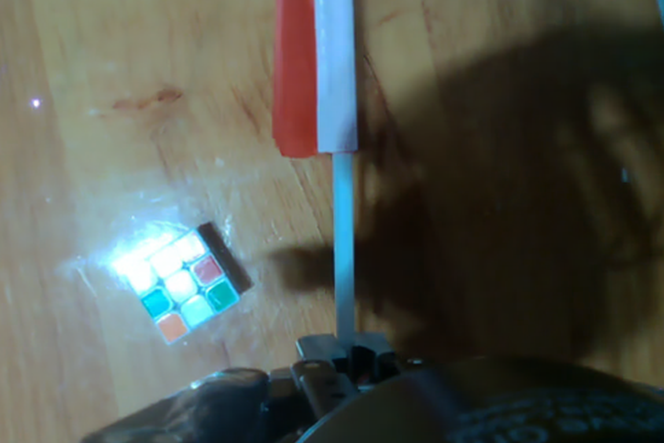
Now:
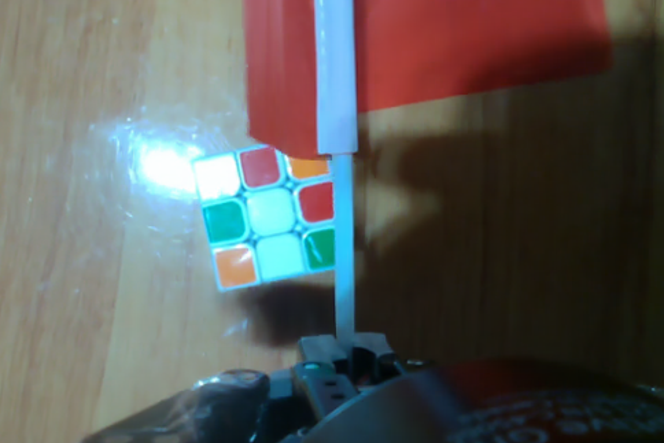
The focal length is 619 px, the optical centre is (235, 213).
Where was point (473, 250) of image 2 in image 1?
[325, 258]
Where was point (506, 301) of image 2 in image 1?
[358, 282]
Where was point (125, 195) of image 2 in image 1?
[93, 306]
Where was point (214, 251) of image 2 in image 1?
[156, 323]
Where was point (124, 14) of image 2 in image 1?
[52, 193]
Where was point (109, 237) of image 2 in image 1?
[93, 338]
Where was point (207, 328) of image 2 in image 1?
[178, 373]
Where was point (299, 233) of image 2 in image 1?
[202, 293]
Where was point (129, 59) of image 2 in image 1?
[65, 219]
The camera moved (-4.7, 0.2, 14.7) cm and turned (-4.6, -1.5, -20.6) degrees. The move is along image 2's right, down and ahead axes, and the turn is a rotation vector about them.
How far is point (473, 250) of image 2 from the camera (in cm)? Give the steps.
In image 1: (325, 258)
Lens distortion: small
Without the rotation = (325, 258) rotated by (4.6, 1.5, 20.6) degrees = (328, 241)
Disparity in x = 328 - 473 = -145 px
Pixels from centre = 328 - 235 = 93 px
Depth = (focal length * move right - pixels from centre * move ahead) / disparity = (619 * (-4.7) - 93 * 14.7) / (-145) = (-2909.3 - 1367.1) / (-145) = -4276.4 / (-145) = 29.5 cm
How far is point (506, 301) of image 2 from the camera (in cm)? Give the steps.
In image 1: (358, 282)
Lens distortion: small
Without the rotation = (358, 282) rotated by (4.6, 1.5, 20.6) degrees = (350, 275)
Disparity in x = 350 - 506 = -156 px
Pixels from centre = 350 - 235 = 115 px
Depth = (focal length * move right - pixels from centre * move ahead) / disparity = (619 * (-4.7) - 115 * 14.7) / (-156) = (-2909.3 - 1690.5) / (-156) = -4599.8 / (-156) = 29.5 cm
